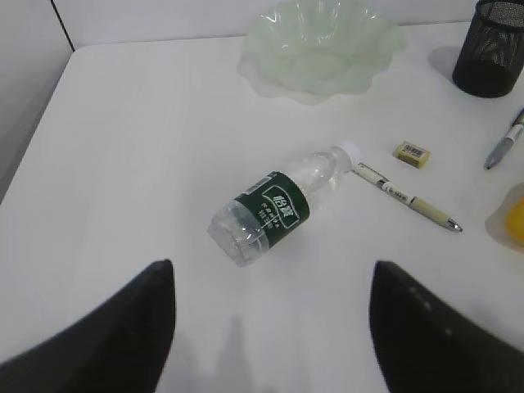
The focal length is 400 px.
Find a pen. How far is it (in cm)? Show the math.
Position in the image: (413, 202)
Edges: (355, 166), (461, 231)
Size in the image = √((461 − 355)² + (231 − 166)²) = 124 px
True size ≈ 12.7 cm
Depth = focal length × true size / size in the image = 400 × 12.7 / 124 = 41.0 cm
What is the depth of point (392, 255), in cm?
39.2
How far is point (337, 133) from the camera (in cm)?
50.5
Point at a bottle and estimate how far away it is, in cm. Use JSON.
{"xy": [266, 212], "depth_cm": 36.4}
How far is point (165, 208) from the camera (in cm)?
44.1
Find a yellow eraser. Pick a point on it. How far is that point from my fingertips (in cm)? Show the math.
Where the fingertips would meet: at (271, 300), depth ≈ 12.0 cm
Yellow eraser: at (408, 151), depth ≈ 46.4 cm
Forward = object depth − fingertip depth = 46.4 − 12.0 = 34.4 cm
Right of the fingertips ≈ 16.5 cm
Down from the fingertips ≈ -6.9 cm
Distance = √(forward² + right² + down²) = √(34.4² + 16.5² + (-6.9)²) = 38.8 cm
